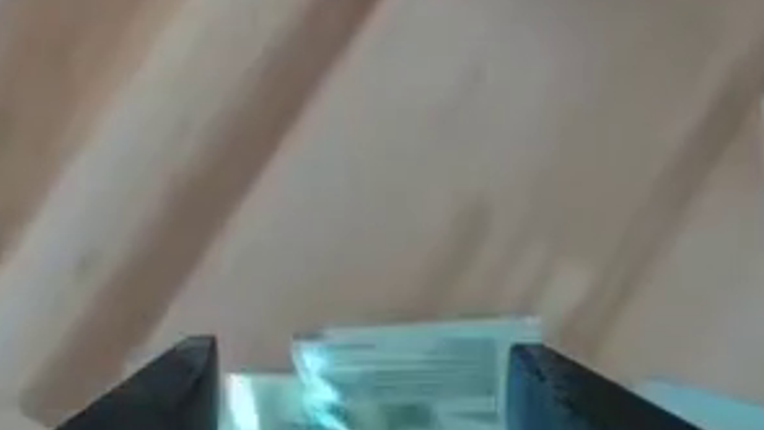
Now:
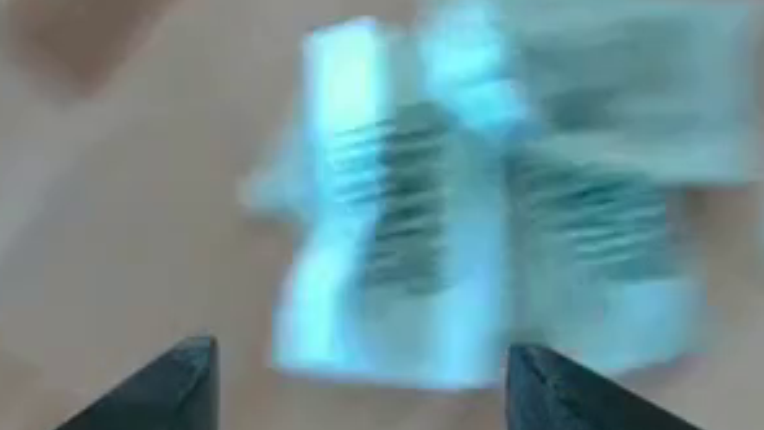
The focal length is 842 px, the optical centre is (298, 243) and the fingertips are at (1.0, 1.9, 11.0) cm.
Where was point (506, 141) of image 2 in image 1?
out of view
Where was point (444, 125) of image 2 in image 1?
out of view
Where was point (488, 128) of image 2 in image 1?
out of view
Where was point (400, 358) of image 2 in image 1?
out of view
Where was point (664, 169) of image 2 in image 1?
out of view
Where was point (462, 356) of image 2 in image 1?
out of view
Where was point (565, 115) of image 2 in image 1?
[399, 420]
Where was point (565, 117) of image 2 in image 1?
[399, 422]
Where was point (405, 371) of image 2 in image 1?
out of view
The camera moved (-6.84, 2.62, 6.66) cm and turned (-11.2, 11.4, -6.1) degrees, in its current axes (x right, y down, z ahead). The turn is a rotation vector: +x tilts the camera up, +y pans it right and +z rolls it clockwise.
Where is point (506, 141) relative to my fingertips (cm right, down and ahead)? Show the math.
In image 1: out of view, so can't triangulate
Depth: about 15.0 cm
Right of the camera = (x - centre x) * depth / focal length = (506 - 298) * 15.0 / 842 = 3.7 cm
Down from the camera = (y - centre y) * depth / focal length = (141 - 243) * 15.0 / 842 = -1.8 cm
From the fingertips = (right, down, depth) - fingertips = (3.7, -1.8, 15.0) - (1.0, 1.9, 11.0) = (2.7, -3.7, 4.0) cm
Between the fingers? no
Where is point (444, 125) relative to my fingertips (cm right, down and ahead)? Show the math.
In image 1: out of view, so can't triangulate
Depth: about 15.0 cm
Right of the camera = (x - centre x) * depth / focal length = (444 - 298) * 15.0 / 842 = 2.6 cm
Down from the camera = (y - centre y) * depth / focal length = (125 - 243) * 15.0 / 842 = -2.1 cm
From the fingertips = (right, down, depth) - fingertips = (2.6, -2.1, 15.0) - (1.0, 1.9, 11.0) = (1.6, -4.0, 4.0) cm
Between the fingers? no
